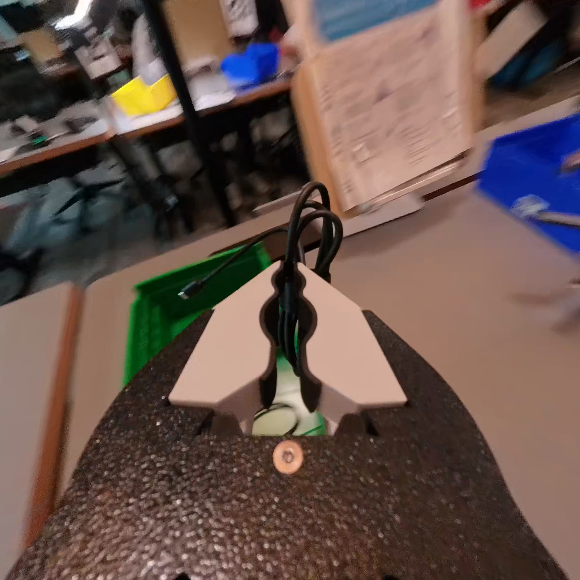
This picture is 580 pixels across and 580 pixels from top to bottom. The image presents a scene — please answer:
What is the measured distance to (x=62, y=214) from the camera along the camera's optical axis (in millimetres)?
2231

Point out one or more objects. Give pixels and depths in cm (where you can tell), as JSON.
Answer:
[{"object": "blue bin", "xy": [533, 175], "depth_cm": 44.0}, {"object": "bundled black cable", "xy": [292, 237]}, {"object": "green bin", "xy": [201, 276]}]

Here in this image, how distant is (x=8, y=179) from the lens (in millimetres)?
1242

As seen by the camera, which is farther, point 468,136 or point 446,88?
point 468,136

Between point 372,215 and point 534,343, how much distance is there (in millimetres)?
362

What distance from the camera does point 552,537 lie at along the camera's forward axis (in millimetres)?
239

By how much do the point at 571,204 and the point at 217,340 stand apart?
608mm

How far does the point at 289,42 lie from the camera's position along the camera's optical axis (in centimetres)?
167.5

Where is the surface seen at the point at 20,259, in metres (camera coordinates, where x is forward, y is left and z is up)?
(1.763, 1.953, 0.224)

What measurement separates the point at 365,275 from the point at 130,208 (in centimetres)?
239.7

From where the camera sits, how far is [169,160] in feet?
8.478

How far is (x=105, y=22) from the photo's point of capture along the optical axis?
38.13 inches

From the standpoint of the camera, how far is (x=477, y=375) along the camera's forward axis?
33.4 cm

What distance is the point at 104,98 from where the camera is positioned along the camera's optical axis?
1607 mm

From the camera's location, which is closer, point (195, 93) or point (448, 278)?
point (448, 278)

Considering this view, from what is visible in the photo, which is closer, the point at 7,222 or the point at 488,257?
the point at 488,257

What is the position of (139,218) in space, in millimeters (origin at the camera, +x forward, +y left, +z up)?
(2041, 1263, 602)

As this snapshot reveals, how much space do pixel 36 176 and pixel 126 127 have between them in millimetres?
554
